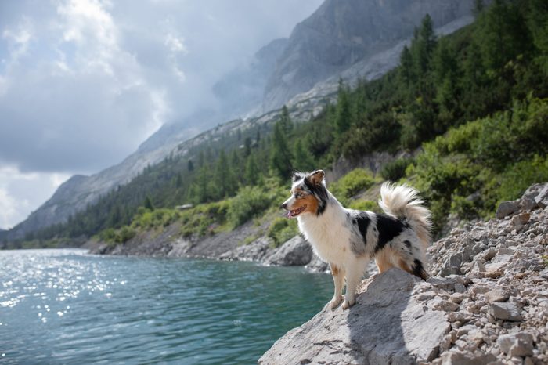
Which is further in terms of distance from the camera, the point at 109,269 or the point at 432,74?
the point at 432,74

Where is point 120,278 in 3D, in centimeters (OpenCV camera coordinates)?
(-1090, 683, 2550)

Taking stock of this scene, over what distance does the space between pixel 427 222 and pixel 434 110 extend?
32478 mm

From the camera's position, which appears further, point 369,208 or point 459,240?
point 369,208

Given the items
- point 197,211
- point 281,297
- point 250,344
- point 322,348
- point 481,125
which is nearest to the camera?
point 322,348

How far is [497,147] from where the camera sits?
19.1 m

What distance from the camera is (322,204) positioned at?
5.89 metres

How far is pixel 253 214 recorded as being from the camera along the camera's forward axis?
49.1m

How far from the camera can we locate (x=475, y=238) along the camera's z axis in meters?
9.23

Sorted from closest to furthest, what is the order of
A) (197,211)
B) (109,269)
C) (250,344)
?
(250,344), (109,269), (197,211)

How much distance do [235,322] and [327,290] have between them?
5.25 meters

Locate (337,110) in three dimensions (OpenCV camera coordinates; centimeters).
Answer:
(1096, -1231, 6153)

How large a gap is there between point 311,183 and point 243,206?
44320 millimetres

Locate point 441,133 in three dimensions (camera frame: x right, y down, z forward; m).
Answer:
(14.78, -4.33, 31.66)

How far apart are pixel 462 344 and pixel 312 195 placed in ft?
9.47

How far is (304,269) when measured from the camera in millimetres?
23516

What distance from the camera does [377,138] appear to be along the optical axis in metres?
38.8

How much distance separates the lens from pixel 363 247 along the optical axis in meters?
6.02

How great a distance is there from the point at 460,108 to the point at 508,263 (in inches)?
1189

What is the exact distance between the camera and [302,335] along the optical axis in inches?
245

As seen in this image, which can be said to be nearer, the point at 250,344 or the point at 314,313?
the point at 250,344

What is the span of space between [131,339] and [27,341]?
3.50 meters

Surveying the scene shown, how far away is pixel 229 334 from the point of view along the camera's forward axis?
411 inches
